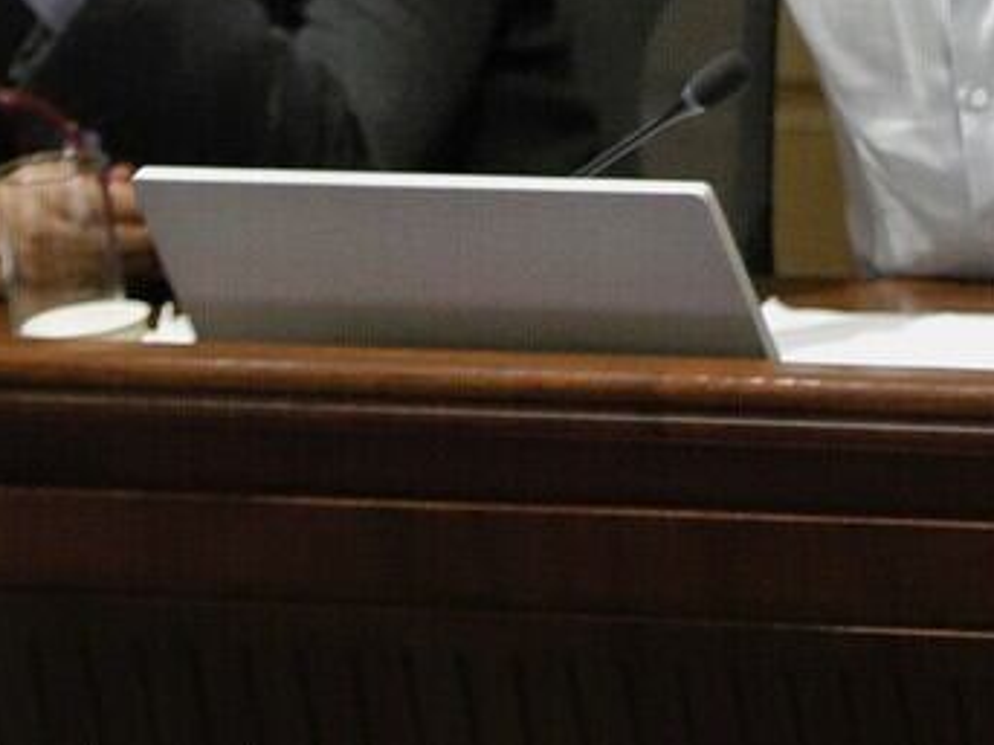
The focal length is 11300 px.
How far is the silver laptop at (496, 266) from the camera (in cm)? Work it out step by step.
Edge pixels: (156, 254), (747, 271)
True span ≈ 31.6 cm
Span in pixels = √((747 - 156)² + (271 - 254)²) = 591 px
Depth = focal length · true span / span in pixels = 11300 · 31.6 / 591 = 604.2 cm
